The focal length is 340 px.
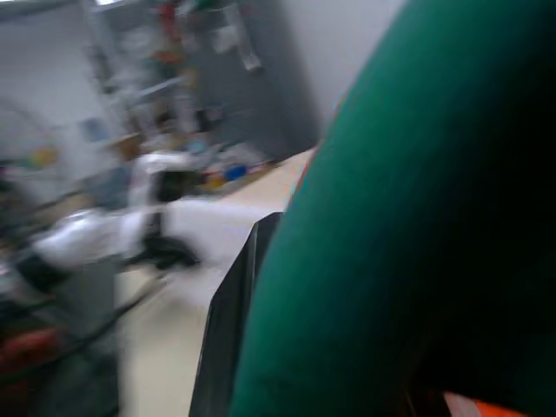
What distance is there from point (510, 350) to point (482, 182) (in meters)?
0.033

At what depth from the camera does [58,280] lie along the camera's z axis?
46.7 centimetres

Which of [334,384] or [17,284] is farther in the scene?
[17,284]

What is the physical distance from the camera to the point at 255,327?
7.0 centimetres

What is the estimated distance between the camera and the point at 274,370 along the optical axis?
0.064 metres

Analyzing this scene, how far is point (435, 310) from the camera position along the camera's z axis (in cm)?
6.0

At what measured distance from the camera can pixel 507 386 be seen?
0.059 meters

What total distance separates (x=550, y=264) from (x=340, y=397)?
0.045 m

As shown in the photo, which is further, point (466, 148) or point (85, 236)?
point (85, 236)

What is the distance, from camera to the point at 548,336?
6.2 centimetres

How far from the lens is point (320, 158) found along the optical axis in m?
0.072

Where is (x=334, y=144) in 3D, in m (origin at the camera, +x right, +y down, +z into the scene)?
(0.012, -0.013, 0.068)

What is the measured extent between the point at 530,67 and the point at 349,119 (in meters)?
0.030

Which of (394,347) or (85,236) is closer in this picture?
(394,347)

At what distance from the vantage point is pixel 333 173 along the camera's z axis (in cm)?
6.6

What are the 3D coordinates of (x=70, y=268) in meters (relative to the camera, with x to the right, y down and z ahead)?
(-0.277, 0.083, 0.464)

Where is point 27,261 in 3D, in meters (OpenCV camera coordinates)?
(-0.323, 0.069, 0.444)

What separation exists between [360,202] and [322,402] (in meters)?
0.037

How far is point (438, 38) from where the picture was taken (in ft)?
0.189

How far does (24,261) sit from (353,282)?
515mm
